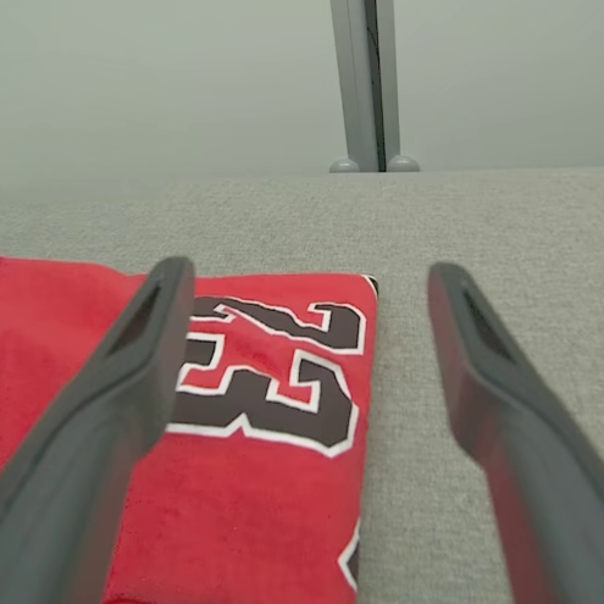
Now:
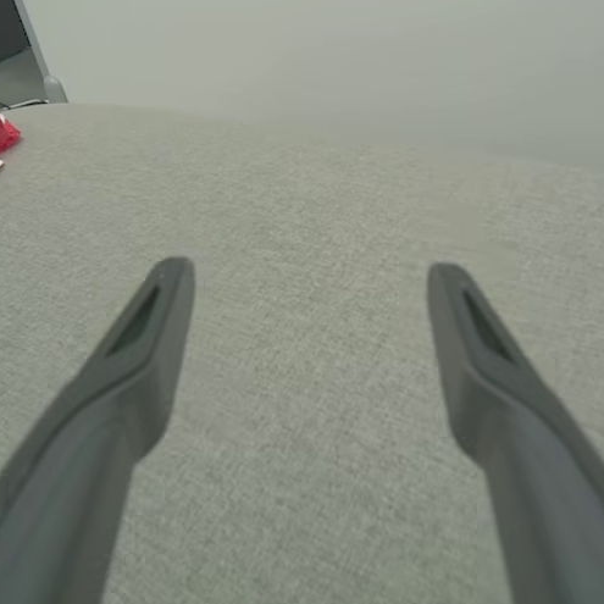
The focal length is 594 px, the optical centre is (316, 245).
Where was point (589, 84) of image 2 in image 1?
[269, 117]
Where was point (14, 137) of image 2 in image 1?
out of view
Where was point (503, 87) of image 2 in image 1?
[206, 128]
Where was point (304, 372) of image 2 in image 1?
out of view
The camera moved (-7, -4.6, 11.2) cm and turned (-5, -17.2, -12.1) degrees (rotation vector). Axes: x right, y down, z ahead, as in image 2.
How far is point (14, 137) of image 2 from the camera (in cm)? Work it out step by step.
Match in image 1: out of view, so can't triangulate
Depth by eye ≈ 46.4 cm
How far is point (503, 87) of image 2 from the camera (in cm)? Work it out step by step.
Match in image 1: (206, 128)
Lens distortion: small
Without the rotation = (206, 128) rotated by (5, 17.2, 12.1) degrees = (417, 72)
Parallax in x = 417 - 503 = -86 px
Pixels from centre = 417 - 316 = 101 px
Depth = (focal length * move right - pixels from centre * move ahead) / parallax = (594 * (-7) - 101 * 11.2) / (-86) = (-4158 - 1131.2) / (-86) = -5289.2 / (-86) = 61.5 cm
